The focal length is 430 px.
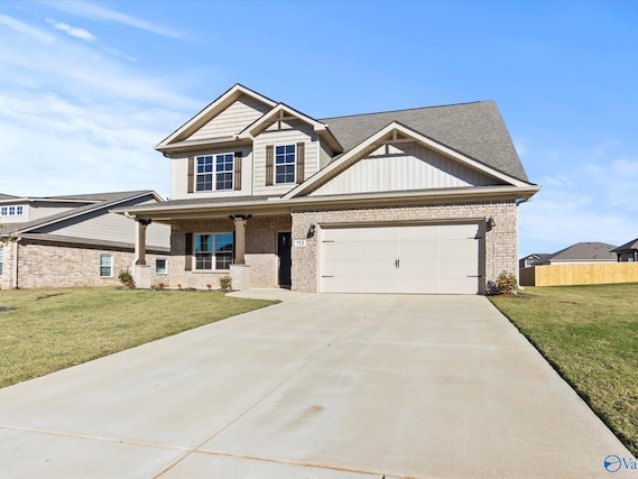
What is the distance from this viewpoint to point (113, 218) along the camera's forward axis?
25.2m

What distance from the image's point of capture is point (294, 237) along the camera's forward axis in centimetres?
1572

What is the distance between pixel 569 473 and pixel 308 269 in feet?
41.2

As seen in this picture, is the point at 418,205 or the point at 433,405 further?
the point at 418,205

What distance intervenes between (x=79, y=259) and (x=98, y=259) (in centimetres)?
107

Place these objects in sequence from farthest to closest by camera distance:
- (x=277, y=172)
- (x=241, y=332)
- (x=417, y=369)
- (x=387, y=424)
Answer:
1. (x=277, y=172)
2. (x=241, y=332)
3. (x=417, y=369)
4. (x=387, y=424)

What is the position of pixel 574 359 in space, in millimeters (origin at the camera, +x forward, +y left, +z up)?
(5792, -3418, -1603)

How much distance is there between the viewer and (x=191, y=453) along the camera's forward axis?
340cm

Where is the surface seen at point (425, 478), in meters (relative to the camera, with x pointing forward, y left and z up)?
(2.99, -0.74, -1.66)

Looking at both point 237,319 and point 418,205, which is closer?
point 237,319

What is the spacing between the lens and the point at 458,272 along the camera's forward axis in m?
14.1

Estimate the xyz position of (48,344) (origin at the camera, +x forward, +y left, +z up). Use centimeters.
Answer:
(732, 465, -181)

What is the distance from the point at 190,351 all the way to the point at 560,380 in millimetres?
5097

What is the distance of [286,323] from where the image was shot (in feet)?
29.1

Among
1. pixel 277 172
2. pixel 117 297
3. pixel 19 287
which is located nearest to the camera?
pixel 117 297

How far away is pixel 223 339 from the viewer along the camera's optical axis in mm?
7509

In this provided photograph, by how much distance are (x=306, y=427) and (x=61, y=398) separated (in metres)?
2.88

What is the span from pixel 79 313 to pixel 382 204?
962 centimetres

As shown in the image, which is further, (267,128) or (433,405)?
(267,128)

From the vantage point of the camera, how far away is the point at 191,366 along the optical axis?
5.89 metres

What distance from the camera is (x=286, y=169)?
1725cm

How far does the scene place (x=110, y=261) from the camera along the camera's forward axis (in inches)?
976

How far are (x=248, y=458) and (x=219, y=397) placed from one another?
4.78 feet
